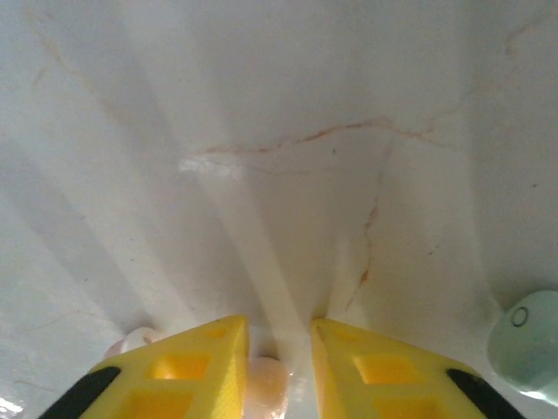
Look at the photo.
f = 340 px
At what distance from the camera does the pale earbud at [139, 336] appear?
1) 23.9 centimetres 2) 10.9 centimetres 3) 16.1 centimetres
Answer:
2)
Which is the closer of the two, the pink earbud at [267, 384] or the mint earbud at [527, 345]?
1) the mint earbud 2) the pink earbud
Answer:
1)
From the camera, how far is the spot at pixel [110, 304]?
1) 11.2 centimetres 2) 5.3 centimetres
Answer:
1)
